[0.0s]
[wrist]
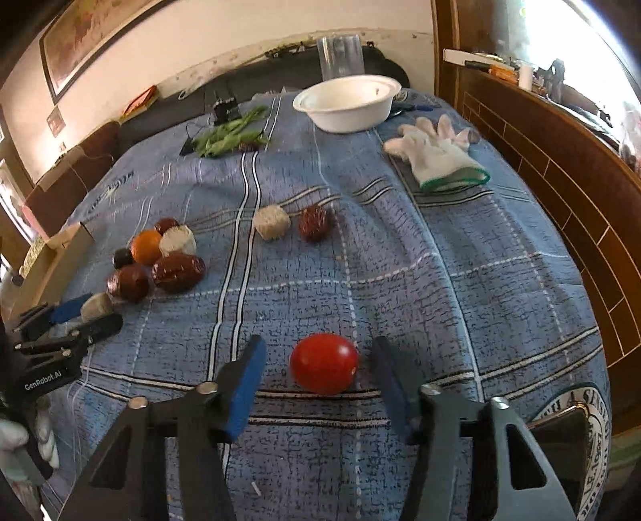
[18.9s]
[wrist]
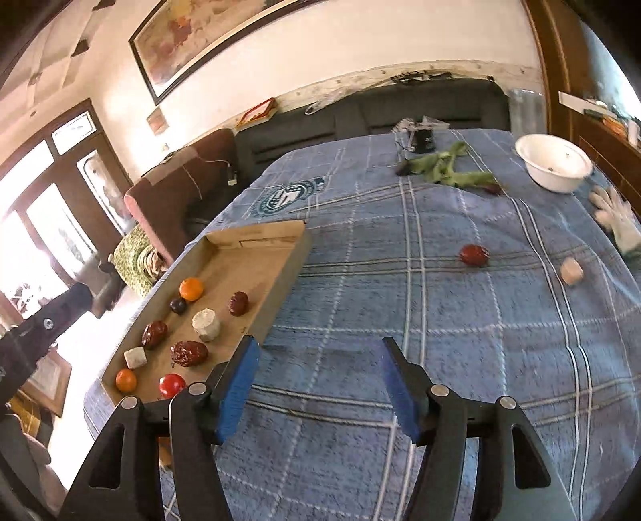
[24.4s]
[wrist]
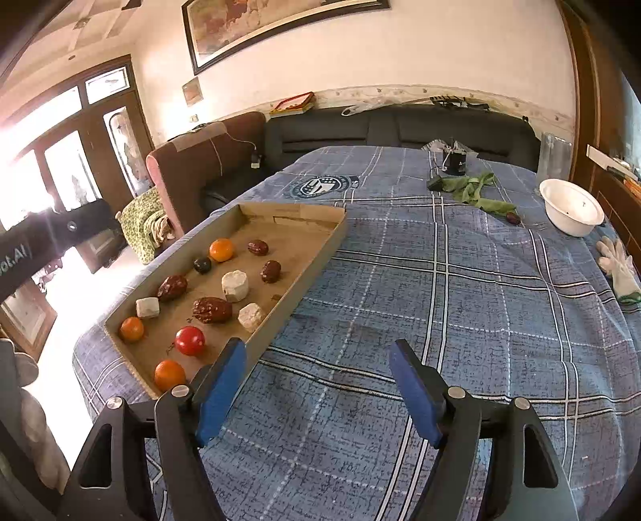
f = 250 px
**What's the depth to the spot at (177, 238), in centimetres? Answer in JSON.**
{"value_cm": 159.3}

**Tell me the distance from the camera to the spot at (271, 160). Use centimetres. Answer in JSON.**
{"value_cm": 157.2}

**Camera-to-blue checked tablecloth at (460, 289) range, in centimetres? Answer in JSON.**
{"value_cm": 23.0}

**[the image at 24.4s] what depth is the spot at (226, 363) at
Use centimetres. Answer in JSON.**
{"value_cm": 8.8}

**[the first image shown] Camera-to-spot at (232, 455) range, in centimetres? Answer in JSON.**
{"value_cm": 9.5}

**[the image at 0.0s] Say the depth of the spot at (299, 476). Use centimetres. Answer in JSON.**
{"value_cm": 8.5}

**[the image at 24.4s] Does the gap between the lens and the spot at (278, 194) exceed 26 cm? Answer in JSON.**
{"value": true}

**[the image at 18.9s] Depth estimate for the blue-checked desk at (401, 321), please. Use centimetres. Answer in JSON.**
{"value_cm": 20.2}

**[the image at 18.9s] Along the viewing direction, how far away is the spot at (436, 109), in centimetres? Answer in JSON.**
{"value_cm": 92.0}

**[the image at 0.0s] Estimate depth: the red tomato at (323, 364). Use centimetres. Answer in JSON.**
{"value_cm": 10.0}

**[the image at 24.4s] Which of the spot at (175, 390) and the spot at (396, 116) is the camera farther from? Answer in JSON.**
{"value": "spot at (396, 116)"}

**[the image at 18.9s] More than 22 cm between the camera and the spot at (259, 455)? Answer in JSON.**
{"value": false}

